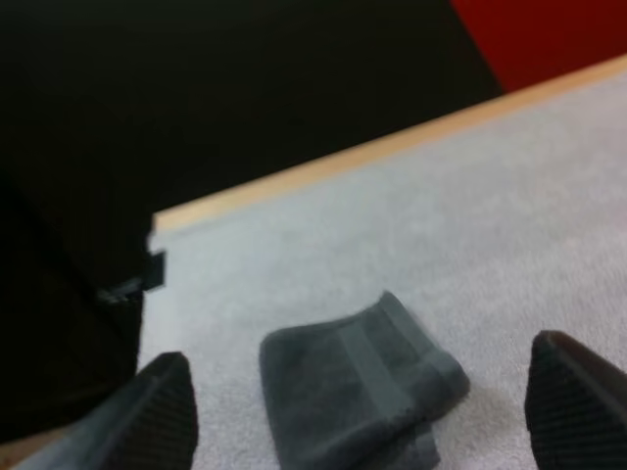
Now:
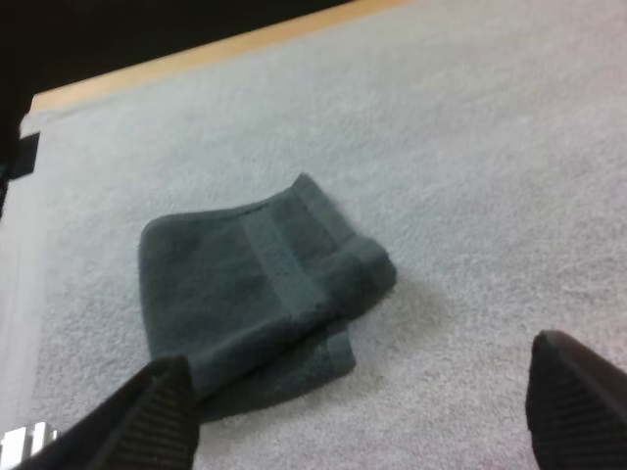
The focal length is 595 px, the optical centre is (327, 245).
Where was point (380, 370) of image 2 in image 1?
[460, 466]
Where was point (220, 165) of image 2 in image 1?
[316, 280]
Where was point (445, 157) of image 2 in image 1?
[505, 275]
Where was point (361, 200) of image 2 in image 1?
[436, 313]
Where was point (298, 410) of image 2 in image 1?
out of view
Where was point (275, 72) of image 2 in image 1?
[356, 195]
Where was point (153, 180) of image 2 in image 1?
[262, 293]
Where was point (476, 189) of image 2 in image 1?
[534, 305]
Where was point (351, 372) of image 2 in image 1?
[436, 466]
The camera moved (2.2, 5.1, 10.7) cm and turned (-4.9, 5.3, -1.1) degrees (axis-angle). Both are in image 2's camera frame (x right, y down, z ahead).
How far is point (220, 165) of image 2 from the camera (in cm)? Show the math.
Match in image 1: (316, 280)
Lens distortion: small
With the camera's turn undone = (316, 280) rotated by (4.9, -5.3, 1.1) degrees = (261, 228)
Parallax in y = 228 - 165 = 63 px
Pixels from centre = 228 - 245 = -17 px
Depth = (focal length × move down - pixels from centre × move ahead) / parallax = (595 × 5.1 - (-17) × 10.7) / 63 = (3034.5 - (-181.9)) / 63 = 3216.4 / 63 = 51.1 cm
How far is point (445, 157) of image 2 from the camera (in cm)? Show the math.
Match in image 1: (505, 275)
Lens distortion: small
With the camera's turn undone = (505, 275) rotated by (4.9, -5.3, 1.1) degrees = (446, 227)
Parallax in y = 227 - 157 = 70 px
Pixels from centre = 227 - 245 = -18 px
Depth = (focal length × move down - pixels from centre × move ahead) / parallax = (595 × 5.1 - (-18) × 10.7) / 70 = (3034.5 - (-192.6)) / 70 = 3227.1 / 70 = 46.1 cm
